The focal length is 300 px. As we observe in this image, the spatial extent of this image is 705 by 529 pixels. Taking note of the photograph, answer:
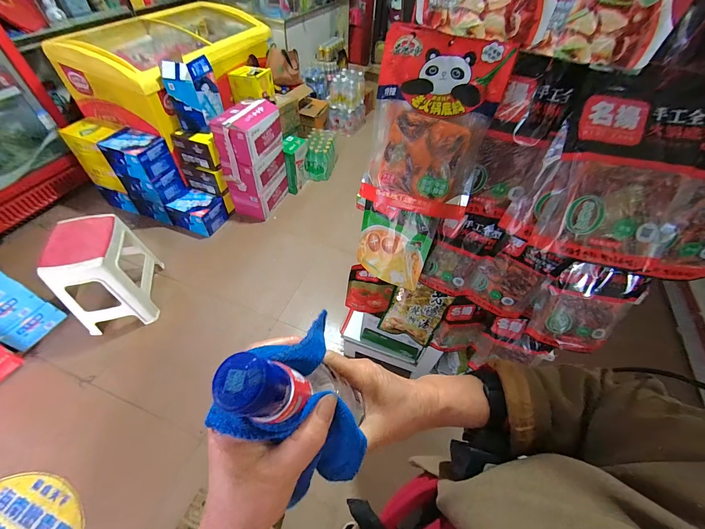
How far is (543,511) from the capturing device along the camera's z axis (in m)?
0.204

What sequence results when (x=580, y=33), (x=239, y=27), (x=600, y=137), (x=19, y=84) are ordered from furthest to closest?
(x=239, y=27) > (x=19, y=84) > (x=600, y=137) > (x=580, y=33)

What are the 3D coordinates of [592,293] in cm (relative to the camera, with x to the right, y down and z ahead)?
(49.8, 6.0, 62.0)

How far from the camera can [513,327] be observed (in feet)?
2.627

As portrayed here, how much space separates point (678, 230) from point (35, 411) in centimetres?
195.3

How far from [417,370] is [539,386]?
103.4cm

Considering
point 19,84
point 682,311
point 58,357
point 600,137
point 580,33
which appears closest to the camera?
point 580,33

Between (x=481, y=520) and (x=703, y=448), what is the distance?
6.42 inches

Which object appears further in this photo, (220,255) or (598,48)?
(220,255)

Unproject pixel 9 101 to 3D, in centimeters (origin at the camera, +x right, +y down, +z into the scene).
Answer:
(-199.8, -94.8, 174.0)

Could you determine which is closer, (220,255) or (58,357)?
(58,357)

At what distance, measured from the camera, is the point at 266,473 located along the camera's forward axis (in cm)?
19.3

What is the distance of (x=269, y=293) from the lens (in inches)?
64.11

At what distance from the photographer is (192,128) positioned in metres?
1.672

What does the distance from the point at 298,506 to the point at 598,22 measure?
4.290 ft

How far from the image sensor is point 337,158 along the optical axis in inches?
93.20

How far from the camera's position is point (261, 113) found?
1.626 meters

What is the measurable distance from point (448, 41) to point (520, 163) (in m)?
0.220

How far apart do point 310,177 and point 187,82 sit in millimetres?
912

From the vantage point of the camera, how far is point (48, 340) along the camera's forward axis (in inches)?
51.79

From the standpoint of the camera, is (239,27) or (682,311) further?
(239,27)

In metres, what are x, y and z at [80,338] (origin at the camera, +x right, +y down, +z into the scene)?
(-1.208, 0.328, 1.326)

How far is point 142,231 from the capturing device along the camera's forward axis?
1.776 meters
